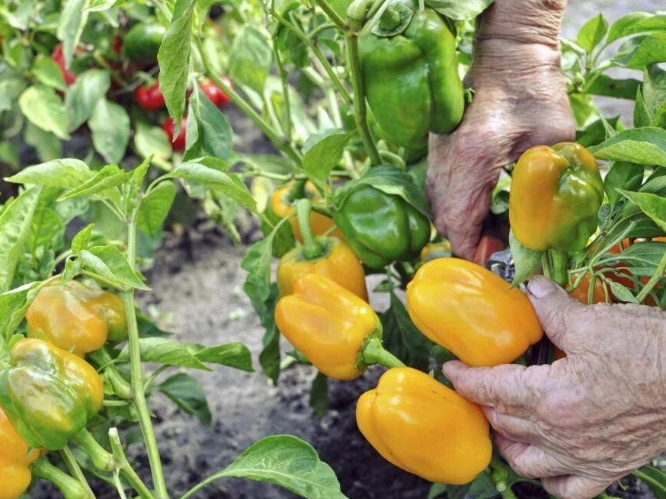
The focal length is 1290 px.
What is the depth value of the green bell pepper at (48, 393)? 874 mm.
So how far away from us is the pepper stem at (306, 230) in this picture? 1036 mm.
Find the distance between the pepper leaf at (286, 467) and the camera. 927 mm.
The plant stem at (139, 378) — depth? 958 mm.
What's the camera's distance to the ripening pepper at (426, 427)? 920 mm.
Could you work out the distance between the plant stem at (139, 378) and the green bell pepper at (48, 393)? 97 mm.
